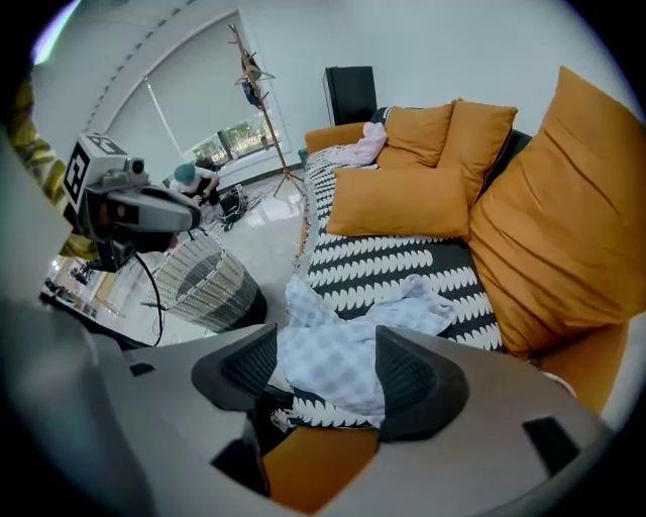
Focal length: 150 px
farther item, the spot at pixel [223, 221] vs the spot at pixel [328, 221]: spot at pixel [223, 221]
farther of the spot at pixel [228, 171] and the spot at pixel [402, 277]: spot at pixel [228, 171]
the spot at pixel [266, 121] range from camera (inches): 40.9
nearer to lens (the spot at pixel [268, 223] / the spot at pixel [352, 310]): spot at pixel [352, 310]
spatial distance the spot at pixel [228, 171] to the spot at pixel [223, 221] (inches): 46.0
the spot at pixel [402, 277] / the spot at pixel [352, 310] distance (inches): 4.8
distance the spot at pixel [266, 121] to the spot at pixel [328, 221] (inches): 51.2
